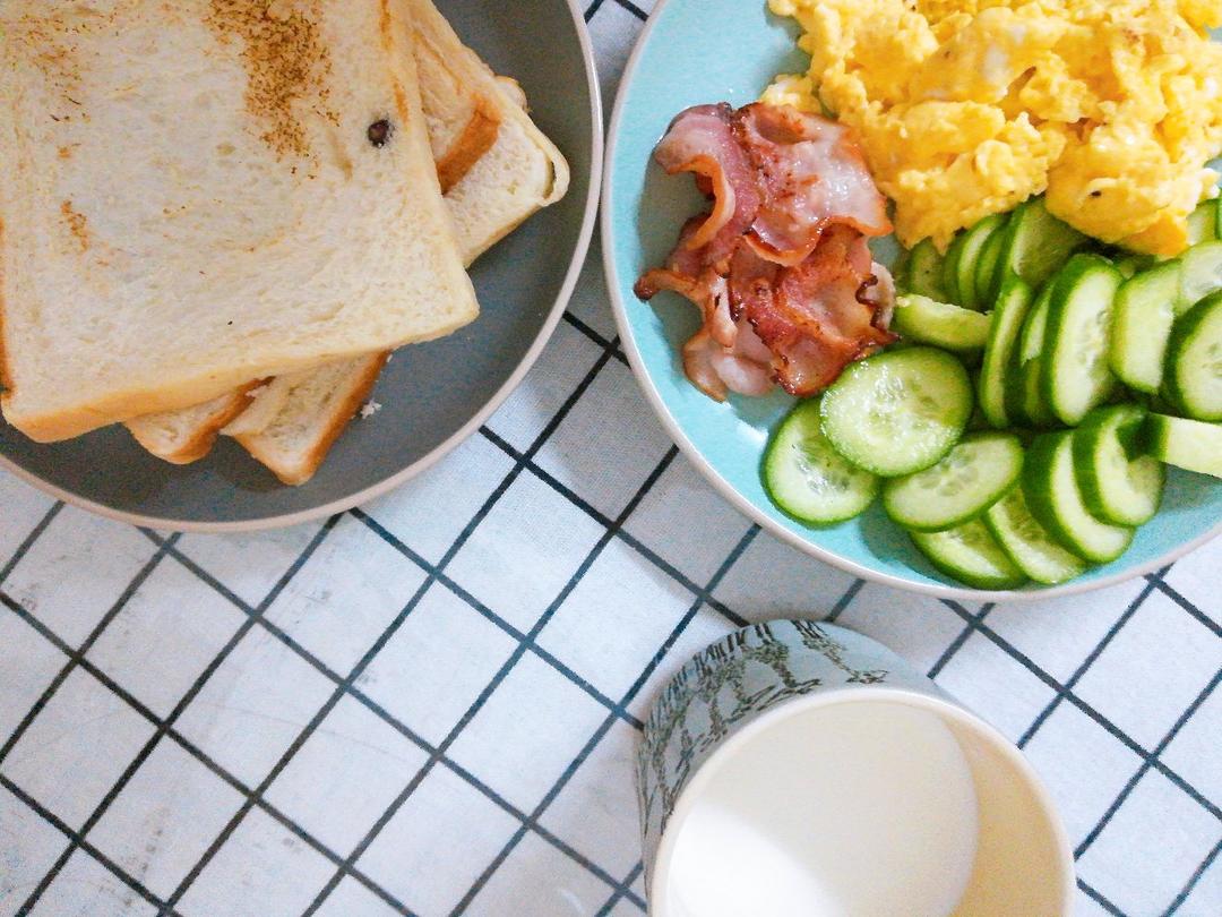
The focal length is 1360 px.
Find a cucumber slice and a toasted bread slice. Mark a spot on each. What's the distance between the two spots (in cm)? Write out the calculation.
Cucumber slice: at (1079, 337), depth ~ 33.2 cm
Toasted bread slice: at (311, 416), depth ~ 34.3 cm
Offset across the image ~ 19.0 cm
Depth offset = 34.3 - 33.2 = 1.1 cm
Total distance = sqrt(offset across the image**2 + depth offset**2) = sqrt(19.0**2 + 1.1**2) = 19.0 cm
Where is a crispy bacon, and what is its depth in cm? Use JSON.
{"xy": [775, 250], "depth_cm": 34.8}
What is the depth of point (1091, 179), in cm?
33.3
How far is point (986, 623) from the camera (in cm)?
38.0
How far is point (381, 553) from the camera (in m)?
0.372
